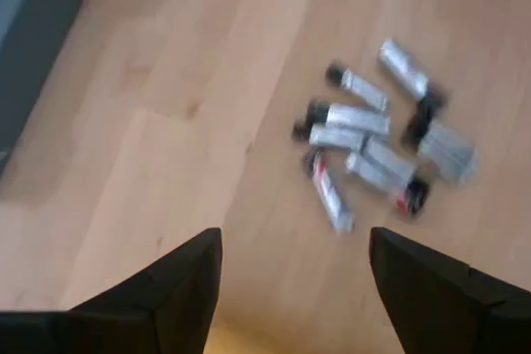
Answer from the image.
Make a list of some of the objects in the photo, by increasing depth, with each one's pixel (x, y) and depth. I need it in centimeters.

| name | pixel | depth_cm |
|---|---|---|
| silver black battery | [412, 77] | 18.9 |
| silver black battery | [383, 169] | 19.1 |
| silver black battery | [333, 114] | 19.4 |
| silver black battery | [318, 135] | 19.6 |
| silver black battery | [337, 73] | 20.1 |
| silver black battery | [315, 162] | 20.3 |

